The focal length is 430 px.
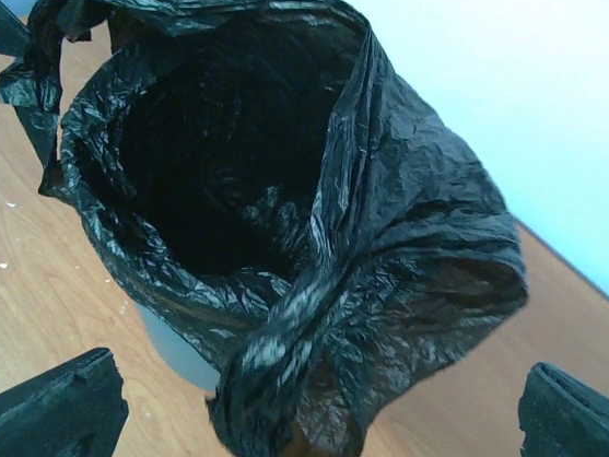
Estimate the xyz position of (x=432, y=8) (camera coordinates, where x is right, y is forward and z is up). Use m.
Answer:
(0.193, 0.634, 0.333)

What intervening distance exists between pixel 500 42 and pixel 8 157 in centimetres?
66.5

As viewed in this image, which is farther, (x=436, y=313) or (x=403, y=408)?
(x=403, y=408)

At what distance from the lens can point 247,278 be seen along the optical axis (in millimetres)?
208

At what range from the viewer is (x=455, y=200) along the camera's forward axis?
16.9cm

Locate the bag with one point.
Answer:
[299,403]

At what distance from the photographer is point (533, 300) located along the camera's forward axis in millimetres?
585

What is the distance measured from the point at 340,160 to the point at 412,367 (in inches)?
3.81

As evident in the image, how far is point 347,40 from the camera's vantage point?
7.90 inches

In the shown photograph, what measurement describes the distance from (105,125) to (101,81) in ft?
0.088

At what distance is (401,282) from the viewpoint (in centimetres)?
16.5

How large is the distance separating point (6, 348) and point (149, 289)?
0.323 m

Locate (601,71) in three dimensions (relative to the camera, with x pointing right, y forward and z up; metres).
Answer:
(0.367, 0.508, 0.194)

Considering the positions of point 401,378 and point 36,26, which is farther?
point 36,26

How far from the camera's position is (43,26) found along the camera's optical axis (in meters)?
0.234

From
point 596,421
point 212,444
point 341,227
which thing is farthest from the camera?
point 212,444

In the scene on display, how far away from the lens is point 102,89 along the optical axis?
248 millimetres

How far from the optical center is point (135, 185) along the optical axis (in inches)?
9.98
